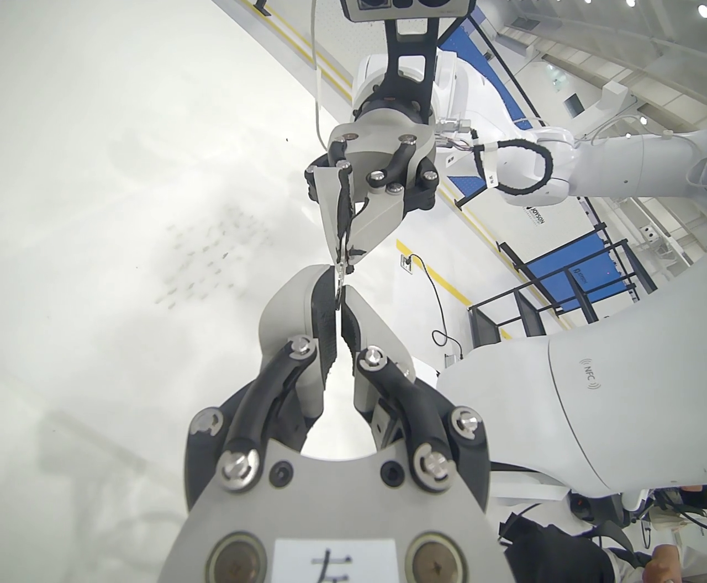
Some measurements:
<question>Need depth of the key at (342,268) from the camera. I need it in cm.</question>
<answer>That's 14.3 cm.</answer>
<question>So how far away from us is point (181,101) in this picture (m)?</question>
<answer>It's 0.307 m away.</answer>
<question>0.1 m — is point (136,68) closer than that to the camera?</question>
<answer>Nope</answer>
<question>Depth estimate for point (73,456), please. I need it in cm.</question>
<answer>Estimated at 14.3 cm.</answer>
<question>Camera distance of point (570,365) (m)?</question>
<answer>I'd estimate 0.328 m.</answer>
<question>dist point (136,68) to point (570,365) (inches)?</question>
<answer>It's about 25.3 in.</answer>
